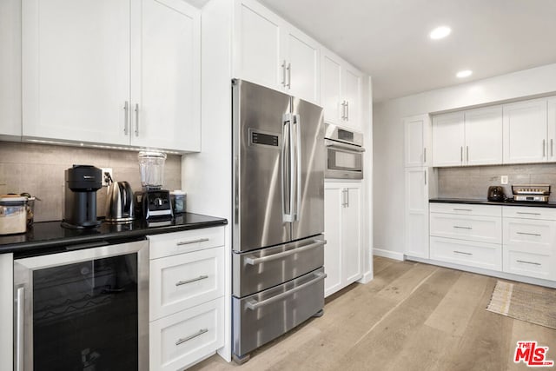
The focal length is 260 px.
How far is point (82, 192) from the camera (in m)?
1.464
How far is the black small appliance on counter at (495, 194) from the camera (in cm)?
359.1
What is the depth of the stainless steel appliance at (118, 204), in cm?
172.9
